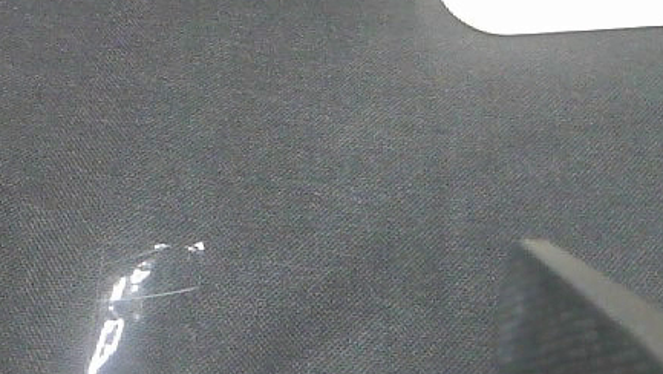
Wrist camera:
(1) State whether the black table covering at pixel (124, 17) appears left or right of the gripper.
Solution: Left.
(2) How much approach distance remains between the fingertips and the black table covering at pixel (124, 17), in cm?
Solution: 30.9 centimetres.
